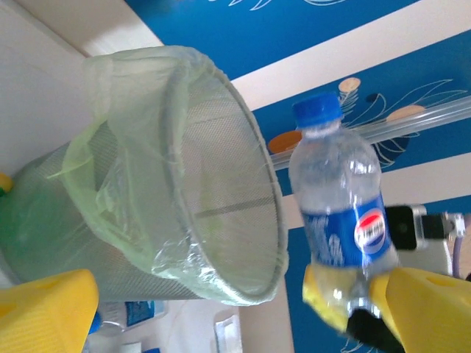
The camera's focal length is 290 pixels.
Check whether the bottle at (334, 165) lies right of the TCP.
yep
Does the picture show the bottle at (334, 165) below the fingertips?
Nope.
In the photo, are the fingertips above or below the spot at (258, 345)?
In the photo, the fingertips are above the spot at (258, 345).
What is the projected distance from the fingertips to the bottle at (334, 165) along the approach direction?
Still 9.5 centimetres.
